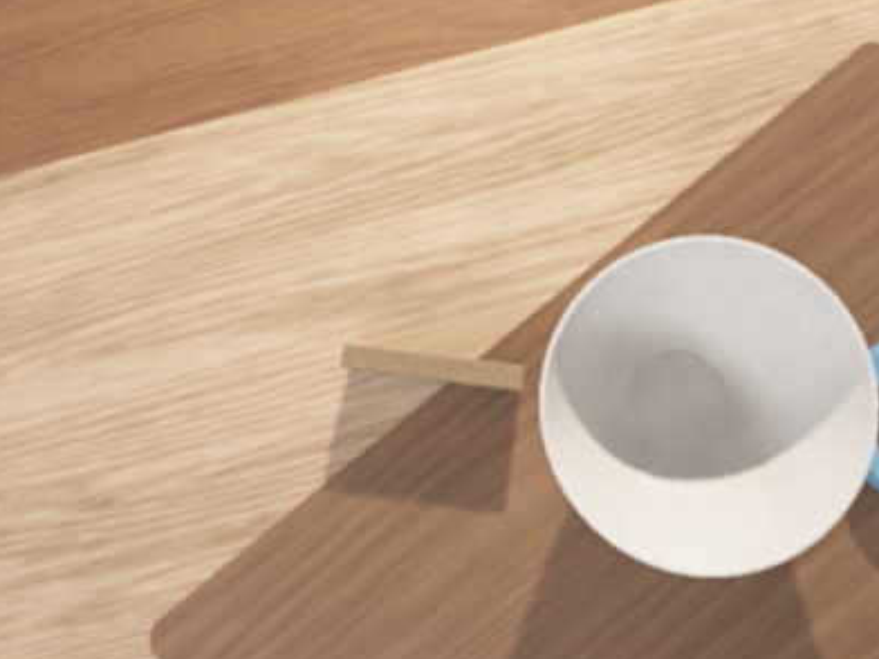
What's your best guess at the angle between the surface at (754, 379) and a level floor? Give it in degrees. 56 deg.
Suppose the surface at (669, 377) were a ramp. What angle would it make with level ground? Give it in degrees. 0 deg.
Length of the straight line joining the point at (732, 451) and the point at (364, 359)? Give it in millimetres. 211 mm.
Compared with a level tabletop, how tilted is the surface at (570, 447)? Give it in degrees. 61 deg.
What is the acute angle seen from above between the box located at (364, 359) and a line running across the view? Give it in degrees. 7 deg.
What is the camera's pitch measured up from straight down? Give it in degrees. 5 deg.
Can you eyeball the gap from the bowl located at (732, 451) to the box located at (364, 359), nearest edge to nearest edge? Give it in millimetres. 31 mm.
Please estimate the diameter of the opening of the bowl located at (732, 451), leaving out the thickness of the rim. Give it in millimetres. 162 mm.
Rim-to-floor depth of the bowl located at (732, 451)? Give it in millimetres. 84 mm.
